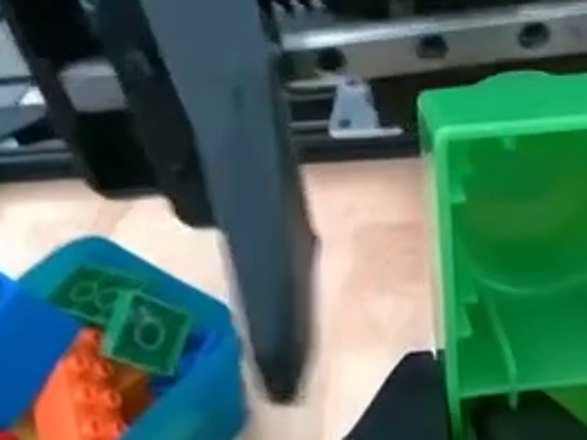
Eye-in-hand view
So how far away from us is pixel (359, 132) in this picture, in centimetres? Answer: 49.2 cm
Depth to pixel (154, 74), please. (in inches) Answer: 5.4 in
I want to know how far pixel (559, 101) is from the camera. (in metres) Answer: 0.076 m
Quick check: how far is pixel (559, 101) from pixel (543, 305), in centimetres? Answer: 2.7 cm
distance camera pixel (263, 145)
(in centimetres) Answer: 10.6 cm
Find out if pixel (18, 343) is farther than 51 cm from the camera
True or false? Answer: False
